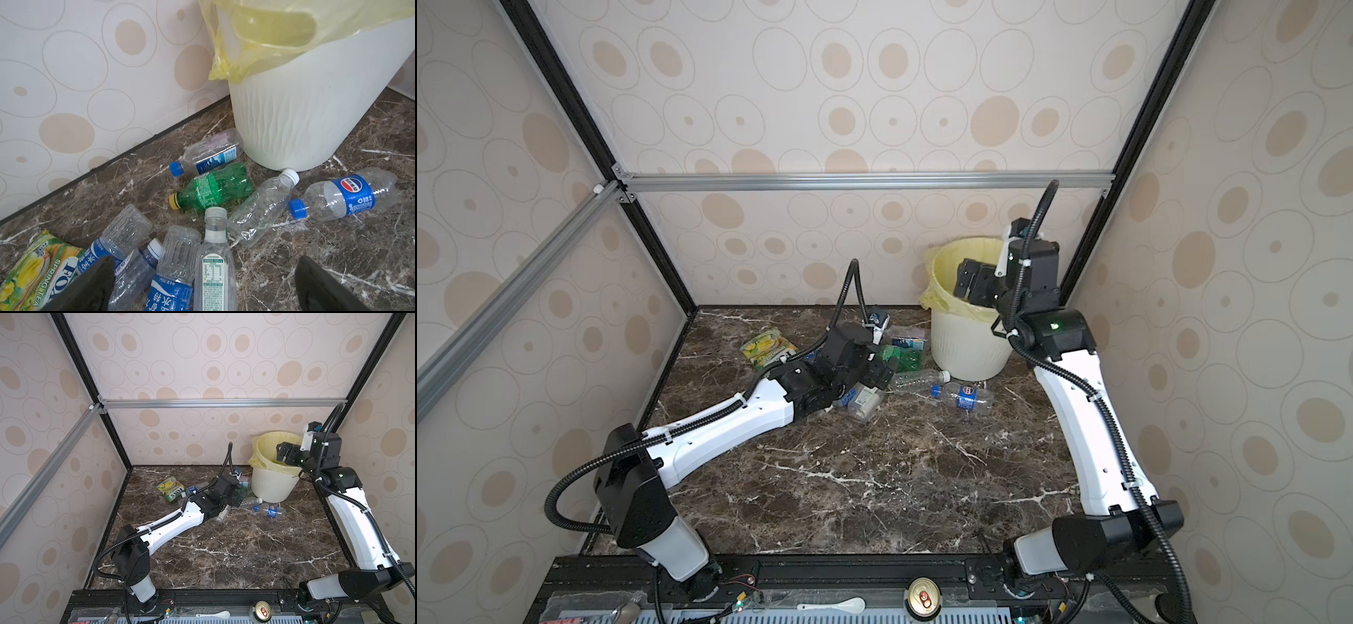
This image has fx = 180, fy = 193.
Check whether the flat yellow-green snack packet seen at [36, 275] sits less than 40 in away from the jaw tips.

yes

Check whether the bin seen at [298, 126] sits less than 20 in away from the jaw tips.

yes

